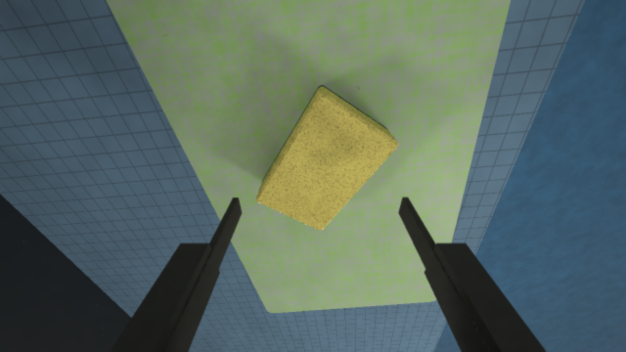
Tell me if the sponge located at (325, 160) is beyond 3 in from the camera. Yes.
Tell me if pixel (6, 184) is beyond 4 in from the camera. Yes.
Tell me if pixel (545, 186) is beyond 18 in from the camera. Yes.
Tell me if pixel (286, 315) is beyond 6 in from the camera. Yes.
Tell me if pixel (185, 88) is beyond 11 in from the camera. No.
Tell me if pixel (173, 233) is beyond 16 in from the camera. No.
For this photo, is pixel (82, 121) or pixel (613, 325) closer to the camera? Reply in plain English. Looks like pixel (82, 121).
